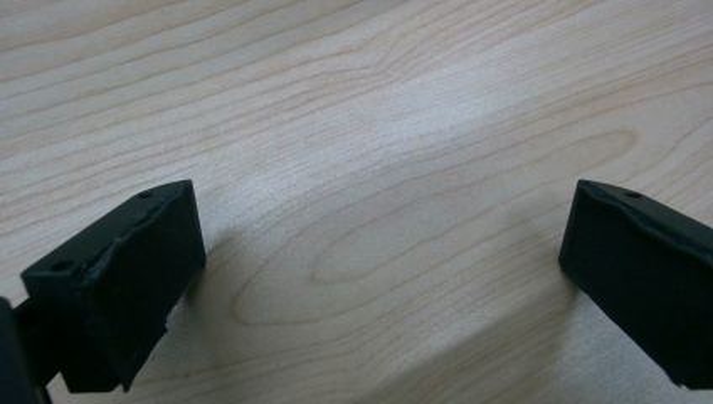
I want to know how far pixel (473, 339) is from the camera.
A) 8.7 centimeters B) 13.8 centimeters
A)
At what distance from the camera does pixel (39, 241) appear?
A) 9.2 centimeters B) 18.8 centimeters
A)
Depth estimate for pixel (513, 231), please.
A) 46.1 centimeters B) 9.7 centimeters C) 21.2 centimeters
B)
